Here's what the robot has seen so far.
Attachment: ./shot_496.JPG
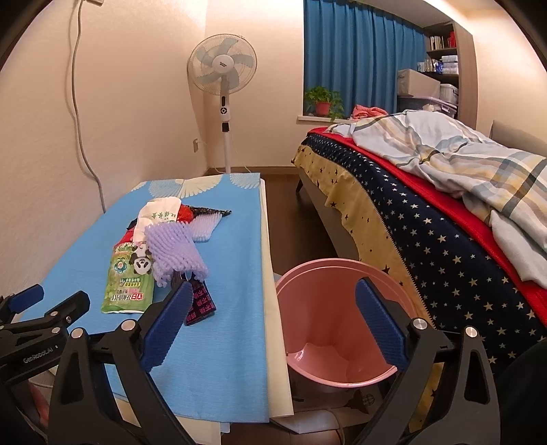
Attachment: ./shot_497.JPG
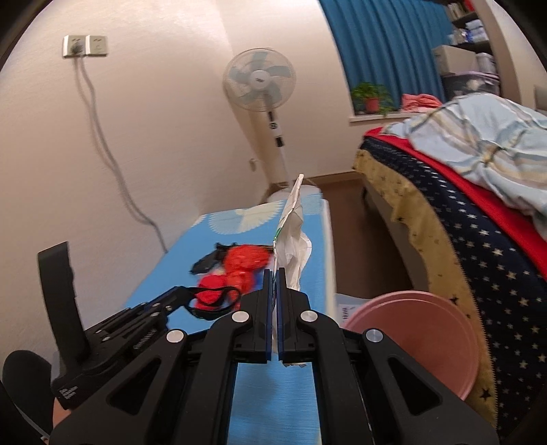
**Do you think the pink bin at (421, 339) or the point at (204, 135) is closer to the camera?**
the pink bin at (421, 339)

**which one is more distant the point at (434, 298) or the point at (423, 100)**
the point at (423, 100)

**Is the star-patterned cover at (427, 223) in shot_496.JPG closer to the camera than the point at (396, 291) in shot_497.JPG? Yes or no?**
yes

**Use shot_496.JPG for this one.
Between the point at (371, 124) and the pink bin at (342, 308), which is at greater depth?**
the point at (371, 124)

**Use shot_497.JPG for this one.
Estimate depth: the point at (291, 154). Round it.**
approx. 61 in

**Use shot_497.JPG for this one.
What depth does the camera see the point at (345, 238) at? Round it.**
approx. 39 in

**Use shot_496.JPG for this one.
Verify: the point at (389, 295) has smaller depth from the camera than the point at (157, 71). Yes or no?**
yes

